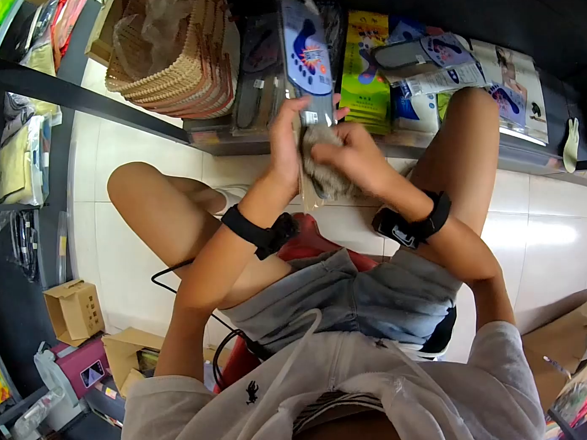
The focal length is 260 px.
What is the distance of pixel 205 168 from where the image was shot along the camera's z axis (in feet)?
2.70

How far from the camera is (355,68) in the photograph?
45.4 cm

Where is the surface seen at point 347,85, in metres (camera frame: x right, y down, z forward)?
(0.106, -0.266, 0.459)

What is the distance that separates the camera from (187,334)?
0.27 meters

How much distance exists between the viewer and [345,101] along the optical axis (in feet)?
1.51

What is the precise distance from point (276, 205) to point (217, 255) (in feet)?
0.31

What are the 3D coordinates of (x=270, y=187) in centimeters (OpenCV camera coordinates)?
(-2.4, -3.5, 27.7)

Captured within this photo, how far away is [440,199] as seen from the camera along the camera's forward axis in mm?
262

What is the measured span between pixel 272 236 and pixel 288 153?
0.363 ft

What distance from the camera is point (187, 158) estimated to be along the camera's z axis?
0.84 m

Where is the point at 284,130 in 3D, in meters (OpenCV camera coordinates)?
(-0.010, -0.091, 0.256)

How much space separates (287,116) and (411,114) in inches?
13.61

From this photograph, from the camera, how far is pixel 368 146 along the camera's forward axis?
25.0 cm

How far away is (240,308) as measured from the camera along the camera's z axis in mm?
363

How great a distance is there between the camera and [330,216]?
0.82m
